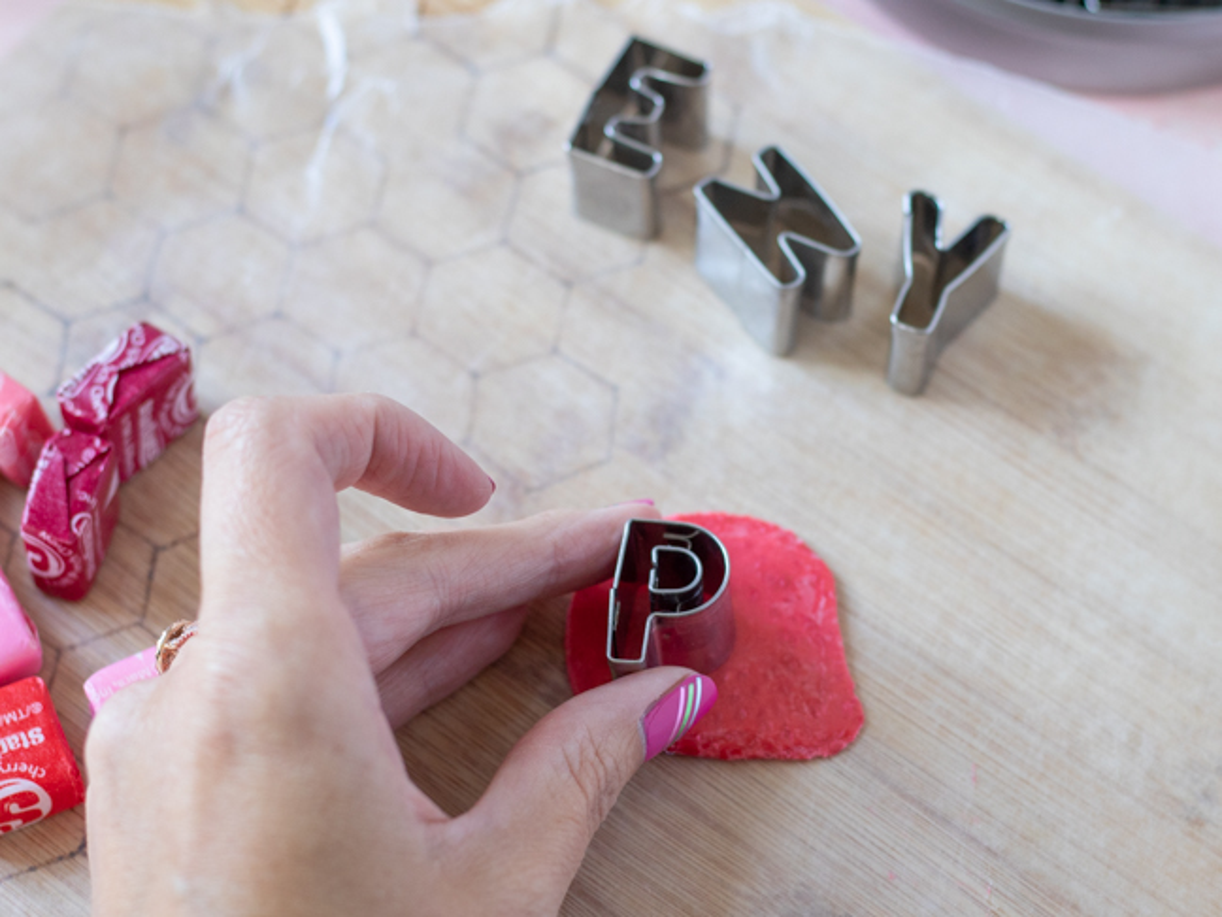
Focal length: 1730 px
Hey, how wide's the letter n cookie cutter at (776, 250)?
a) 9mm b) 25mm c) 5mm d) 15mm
b
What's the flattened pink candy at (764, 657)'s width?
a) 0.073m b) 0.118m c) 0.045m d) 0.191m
c
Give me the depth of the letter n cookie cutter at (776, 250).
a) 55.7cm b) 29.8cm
b
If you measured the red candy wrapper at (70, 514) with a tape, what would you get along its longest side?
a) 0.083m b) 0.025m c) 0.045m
b
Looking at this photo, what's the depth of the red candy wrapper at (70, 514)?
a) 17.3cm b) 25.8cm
b
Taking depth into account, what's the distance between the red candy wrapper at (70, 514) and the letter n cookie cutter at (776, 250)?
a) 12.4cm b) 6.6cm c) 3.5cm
a
